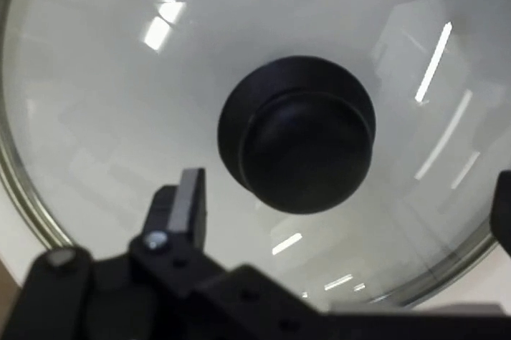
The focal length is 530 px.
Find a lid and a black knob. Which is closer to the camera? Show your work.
Lid: at (297, 29), depth ~ 22.5 cm
Black knob: at (297, 119), depth ~ 17.1 cm
Comparison: 17.1 < 22.5
Closer to the camera: black knob
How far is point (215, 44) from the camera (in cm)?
22.5
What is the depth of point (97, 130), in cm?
23.5
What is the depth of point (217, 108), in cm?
23.7
